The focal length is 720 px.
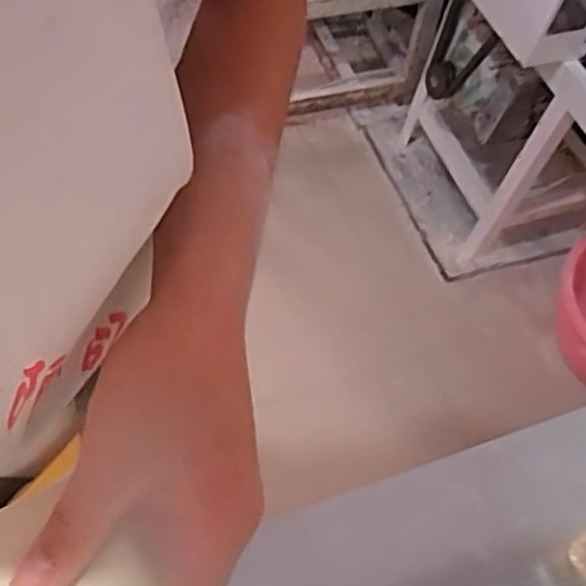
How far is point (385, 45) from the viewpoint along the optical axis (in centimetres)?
210.7

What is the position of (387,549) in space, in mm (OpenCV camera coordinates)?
(75, 212, 612)

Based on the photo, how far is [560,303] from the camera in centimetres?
164.9

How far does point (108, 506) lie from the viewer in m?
0.264

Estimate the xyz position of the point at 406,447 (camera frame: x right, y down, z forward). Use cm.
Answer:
(24.8, 34.3, 165.0)

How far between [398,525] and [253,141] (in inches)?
15.77

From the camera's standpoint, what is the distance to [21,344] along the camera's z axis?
26.2 cm

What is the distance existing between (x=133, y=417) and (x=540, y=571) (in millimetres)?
473

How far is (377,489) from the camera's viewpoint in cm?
63.5

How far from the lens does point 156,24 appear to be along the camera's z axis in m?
0.212

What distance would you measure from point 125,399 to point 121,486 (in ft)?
0.106

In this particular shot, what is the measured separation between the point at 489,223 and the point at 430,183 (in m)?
0.260

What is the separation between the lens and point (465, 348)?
172.4 centimetres

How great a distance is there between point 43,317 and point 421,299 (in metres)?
1.590

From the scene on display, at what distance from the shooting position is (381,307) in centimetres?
180.8

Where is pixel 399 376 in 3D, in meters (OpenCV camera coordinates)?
(0.243, 0.194, 1.734)

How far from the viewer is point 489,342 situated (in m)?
1.713
